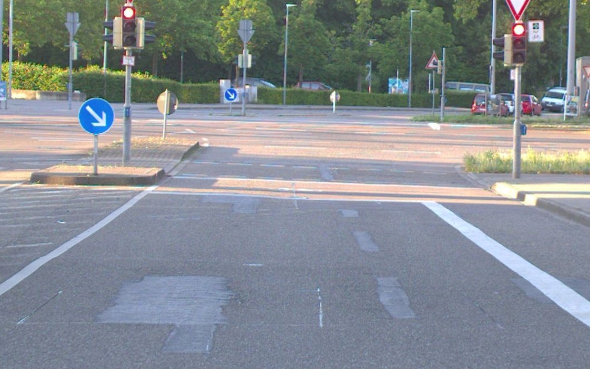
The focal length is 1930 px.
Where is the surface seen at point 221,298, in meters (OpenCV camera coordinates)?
(-0.56, 0.85, 14.64)

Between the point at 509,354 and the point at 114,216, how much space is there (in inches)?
507

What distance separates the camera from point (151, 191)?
1142 inches

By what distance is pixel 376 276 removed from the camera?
16.4m

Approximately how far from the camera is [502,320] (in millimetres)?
13365

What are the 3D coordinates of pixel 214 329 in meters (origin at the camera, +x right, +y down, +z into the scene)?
(-0.52, 0.93, 12.47)

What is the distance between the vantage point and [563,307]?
1399 centimetres

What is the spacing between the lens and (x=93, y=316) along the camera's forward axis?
1320cm

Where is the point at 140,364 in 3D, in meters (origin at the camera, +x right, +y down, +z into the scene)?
(-0.85, 0.99, 10.72)

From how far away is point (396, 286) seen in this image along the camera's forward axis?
51.2 feet

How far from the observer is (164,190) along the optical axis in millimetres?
29066

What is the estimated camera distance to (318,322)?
42.9ft

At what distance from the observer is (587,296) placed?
584 inches

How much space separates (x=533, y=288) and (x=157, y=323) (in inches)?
150
